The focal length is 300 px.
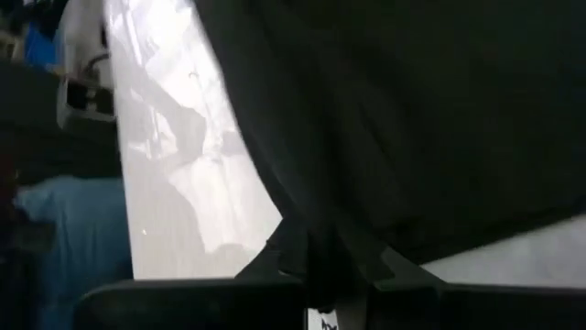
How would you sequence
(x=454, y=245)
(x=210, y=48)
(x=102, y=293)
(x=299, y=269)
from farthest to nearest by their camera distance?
(x=210, y=48)
(x=454, y=245)
(x=299, y=269)
(x=102, y=293)

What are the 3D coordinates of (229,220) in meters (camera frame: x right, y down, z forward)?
(-0.036, 0.030, 0.164)

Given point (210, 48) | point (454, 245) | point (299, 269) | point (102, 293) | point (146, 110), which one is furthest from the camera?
point (146, 110)

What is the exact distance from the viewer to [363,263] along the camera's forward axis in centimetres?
6.6

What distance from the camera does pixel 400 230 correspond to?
0.359 feet

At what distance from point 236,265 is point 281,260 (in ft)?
0.326

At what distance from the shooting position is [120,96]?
298 millimetres

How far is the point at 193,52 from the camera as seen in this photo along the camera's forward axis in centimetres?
21.7

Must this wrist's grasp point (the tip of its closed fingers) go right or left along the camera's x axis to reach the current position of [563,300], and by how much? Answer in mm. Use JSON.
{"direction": "right", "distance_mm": 22}

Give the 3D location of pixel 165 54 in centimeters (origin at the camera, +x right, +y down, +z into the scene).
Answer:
(-10.8, -9.4, 24.6)

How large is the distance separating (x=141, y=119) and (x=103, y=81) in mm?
92

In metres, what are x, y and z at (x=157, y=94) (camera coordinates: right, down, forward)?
(-0.114, -0.060, 0.246)

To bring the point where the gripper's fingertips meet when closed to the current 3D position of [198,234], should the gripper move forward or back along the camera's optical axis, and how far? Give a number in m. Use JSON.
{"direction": "forward", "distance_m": 0.072}

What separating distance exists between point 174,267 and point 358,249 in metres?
0.159

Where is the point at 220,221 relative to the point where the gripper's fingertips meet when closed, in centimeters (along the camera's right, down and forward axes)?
(-5.3, 1.3, 6.0)

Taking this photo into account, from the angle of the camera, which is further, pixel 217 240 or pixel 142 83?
pixel 142 83

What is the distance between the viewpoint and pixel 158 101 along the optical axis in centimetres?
24.2

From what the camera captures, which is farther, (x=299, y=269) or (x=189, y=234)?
(x=189, y=234)

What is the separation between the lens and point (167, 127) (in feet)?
0.741

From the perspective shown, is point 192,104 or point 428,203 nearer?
point 428,203

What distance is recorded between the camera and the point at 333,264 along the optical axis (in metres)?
0.088

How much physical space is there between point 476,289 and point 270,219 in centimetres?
11.5

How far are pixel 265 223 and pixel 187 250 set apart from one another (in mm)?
70

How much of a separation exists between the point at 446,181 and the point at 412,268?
0.053m

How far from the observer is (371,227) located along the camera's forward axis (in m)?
0.113

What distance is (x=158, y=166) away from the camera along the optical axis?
22.5 cm

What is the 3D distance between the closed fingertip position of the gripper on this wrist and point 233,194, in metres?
0.072
